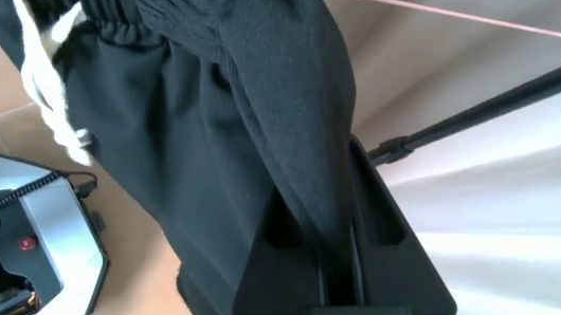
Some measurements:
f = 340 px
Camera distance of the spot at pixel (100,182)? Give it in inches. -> About 43.4 in from the camera.
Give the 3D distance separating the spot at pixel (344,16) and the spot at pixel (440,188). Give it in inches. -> My estimate is 17.1 in.
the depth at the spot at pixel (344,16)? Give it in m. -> Roughly 0.736 m.
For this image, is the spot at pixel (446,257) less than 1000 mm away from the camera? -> yes
